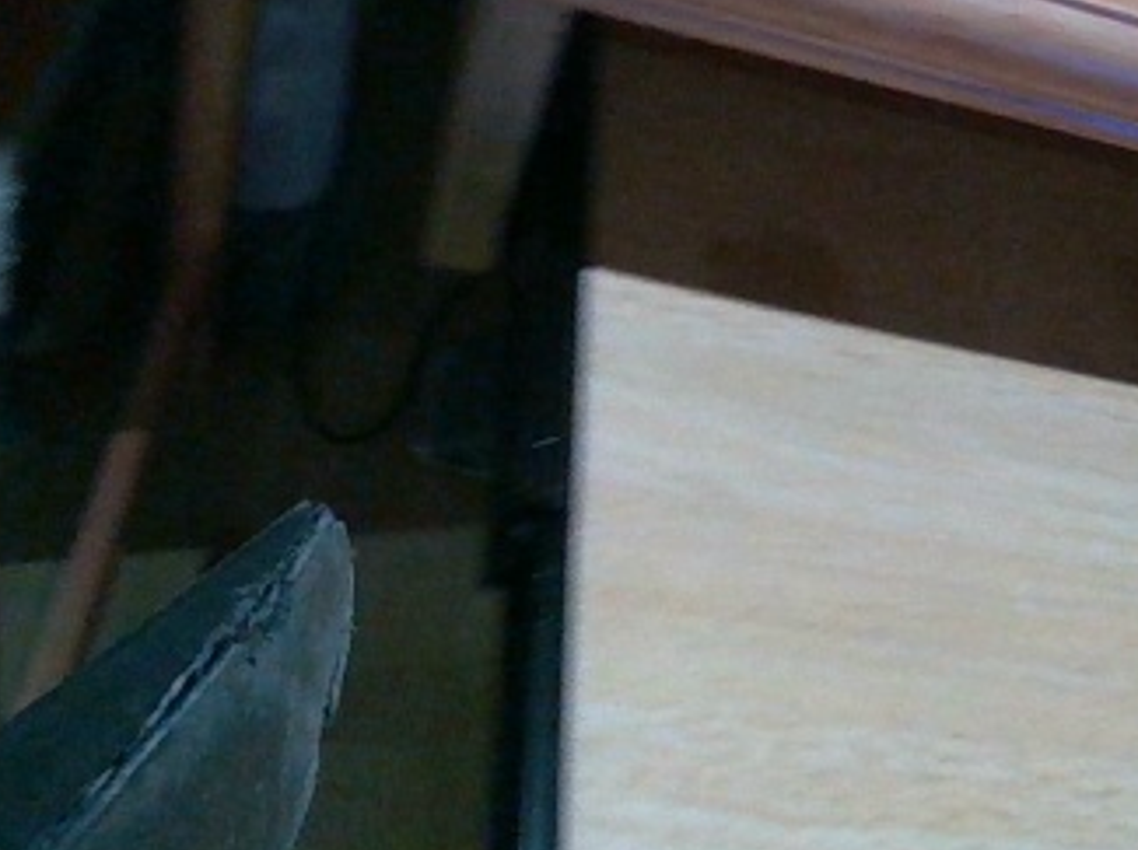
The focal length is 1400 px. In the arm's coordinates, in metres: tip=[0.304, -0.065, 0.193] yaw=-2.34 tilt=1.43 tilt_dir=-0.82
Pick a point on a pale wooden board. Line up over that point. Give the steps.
Pale wooden board: at (1006, 760)
Where the gripper would land: below the image
Offset right in the image: about 0.068 m
Offset up in the image: about 0.060 m
Image right, in the arm's axes = (cos(yaw), sin(yaw)) = (cos(-2.34), sin(-2.34)) = (-0.696, -0.718)
Image up, in the arm's axes = (-sin(yaw), cos(yaw)) = (0.718, -0.696)
Move = offset right * image right + offset up * image up = 0.068 * (-0.696, -0.718) + 0.060 * (0.718, -0.696) = (-0.004, -0.091) m
Goal = tip + move = (0.304, -0.065) + (-0.004, -0.091) = (0.300, -0.156) m
Distance to move = sqrt((-0.004)^2 + (-0.091)^2) = 0.091 m
Lined up before the move (within 0.02 m)? 0.091 >= 0.02, so no
